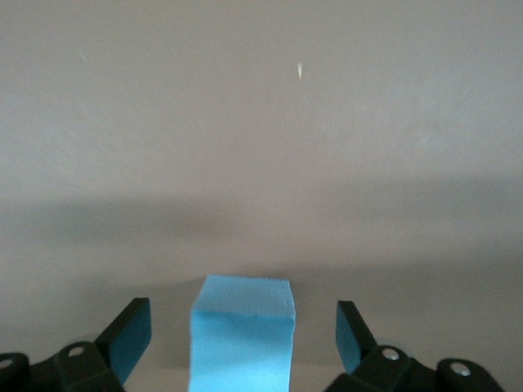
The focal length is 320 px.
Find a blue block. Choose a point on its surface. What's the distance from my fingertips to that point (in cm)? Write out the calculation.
Where the fingertips would meet: pixel (244, 319), depth ≈ 16.4 cm
Blue block: pixel (243, 335), depth ≈ 17.0 cm
Ahead = object depth - fingertip depth = 17.0 - 16.4 = 0.6 cm
Right of the fingertips ≈ -0.1 cm
Down from the fingertips ≈ 1.1 cm
Total distance = √(ahead² + right² + down²) = √(0.6² + (-0.1)² + 1.1²) = 1.3 cm
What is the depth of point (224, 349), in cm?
17.1
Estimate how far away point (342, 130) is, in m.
0.21
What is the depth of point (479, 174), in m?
0.21
